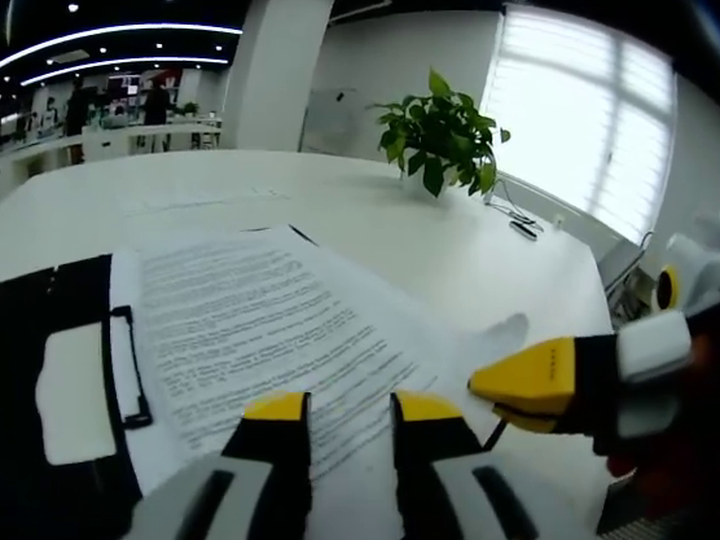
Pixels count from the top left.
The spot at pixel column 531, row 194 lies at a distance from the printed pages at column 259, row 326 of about 90 inches.
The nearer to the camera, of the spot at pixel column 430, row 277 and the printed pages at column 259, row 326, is the printed pages at column 259, row 326.
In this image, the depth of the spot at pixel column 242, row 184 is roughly 19 inches.
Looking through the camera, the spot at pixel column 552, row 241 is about 32 inches away.
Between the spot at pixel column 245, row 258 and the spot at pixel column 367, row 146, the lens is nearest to the spot at pixel column 245, row 258.
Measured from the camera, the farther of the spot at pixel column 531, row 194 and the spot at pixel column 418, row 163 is the spot at pixel column 531, row 194.
